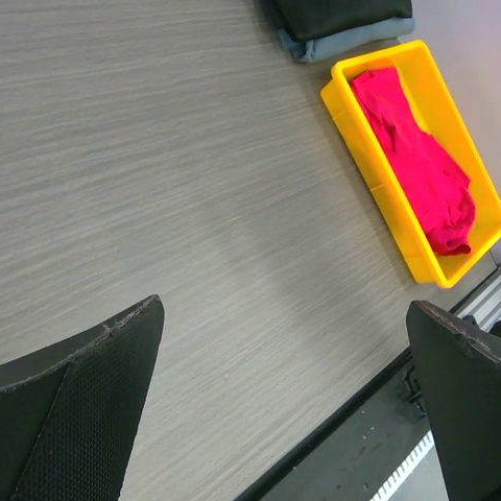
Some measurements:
Toward the folded slate grey-blue t-shirt at column 323, row 47, the yellow tray at column 380, row 188 must move in the image in this vertical direction: up.
to get centred horizontally in the frame, the yellow tray at column 380, row 188 needs to go left.
